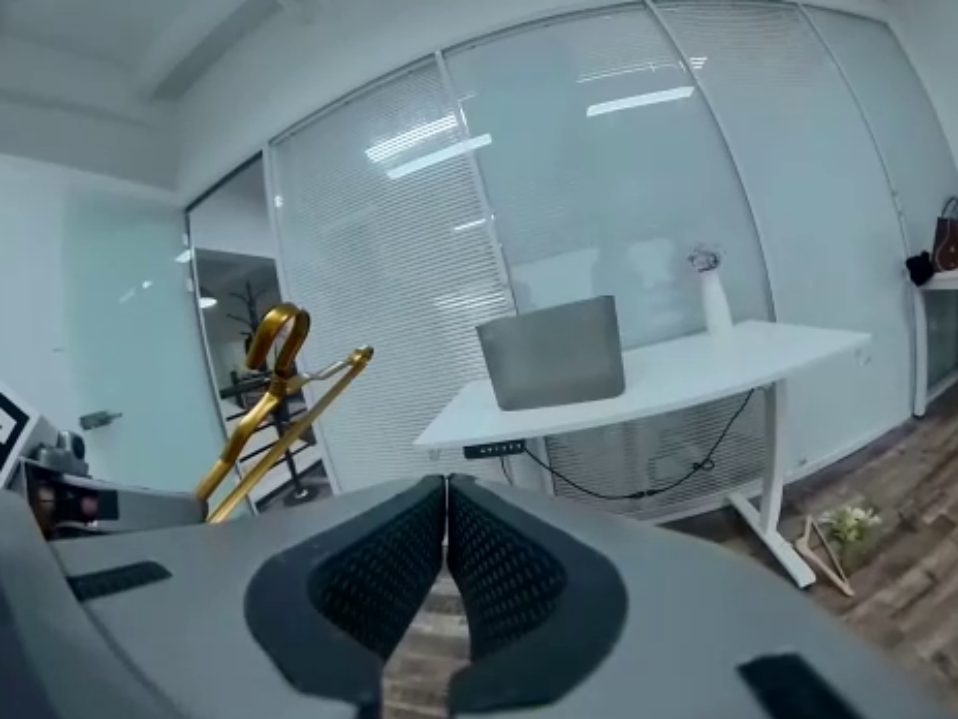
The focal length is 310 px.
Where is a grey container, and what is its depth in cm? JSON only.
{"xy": [550, 354], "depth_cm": 70.7}
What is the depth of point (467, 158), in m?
1.255
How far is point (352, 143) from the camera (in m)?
1.414
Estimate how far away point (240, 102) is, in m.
1.598
